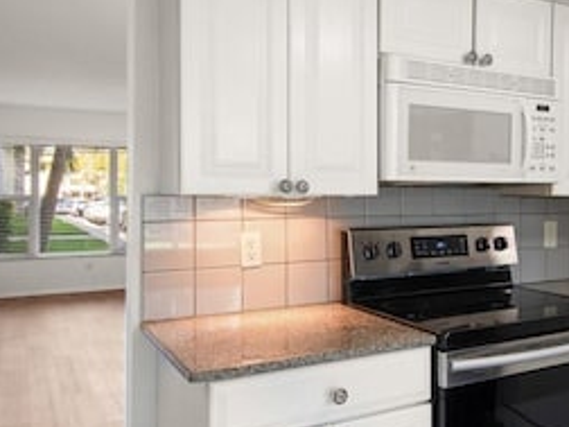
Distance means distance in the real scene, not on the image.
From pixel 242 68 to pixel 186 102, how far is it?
0.19 metres

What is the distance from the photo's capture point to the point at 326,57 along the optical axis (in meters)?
1.93

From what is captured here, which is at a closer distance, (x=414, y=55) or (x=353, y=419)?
(x=353, y=419)

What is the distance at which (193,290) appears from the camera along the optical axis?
84.5 inches

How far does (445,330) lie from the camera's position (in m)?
1.75

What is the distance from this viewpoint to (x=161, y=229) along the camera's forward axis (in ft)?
6.93

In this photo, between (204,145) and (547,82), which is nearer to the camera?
(204,145)

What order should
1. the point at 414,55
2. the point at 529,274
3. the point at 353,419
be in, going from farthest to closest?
the point at 529,274, the point at 414,55, the point at 353,419

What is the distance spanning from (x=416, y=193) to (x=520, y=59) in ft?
2.10

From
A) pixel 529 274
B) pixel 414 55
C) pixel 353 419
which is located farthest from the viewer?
pixel 529 274

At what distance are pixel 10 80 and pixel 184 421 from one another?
6.16m

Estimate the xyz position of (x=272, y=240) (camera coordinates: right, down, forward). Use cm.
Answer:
(-2, 9, 223)

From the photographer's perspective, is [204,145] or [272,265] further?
[272,265]

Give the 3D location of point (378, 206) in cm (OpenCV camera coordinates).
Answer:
(36, -3, 236)

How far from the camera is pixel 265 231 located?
2.22 metres

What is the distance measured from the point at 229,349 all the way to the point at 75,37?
4051 mm

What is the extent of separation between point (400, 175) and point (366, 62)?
0.38 m

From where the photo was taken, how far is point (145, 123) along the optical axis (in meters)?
2.13

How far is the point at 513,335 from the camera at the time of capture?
1.79 m

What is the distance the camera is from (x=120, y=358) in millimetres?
5481

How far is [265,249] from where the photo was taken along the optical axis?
222 centimetres

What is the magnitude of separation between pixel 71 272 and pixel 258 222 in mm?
7277

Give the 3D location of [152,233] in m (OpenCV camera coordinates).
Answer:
(-0.39, 0.06, 2.11)
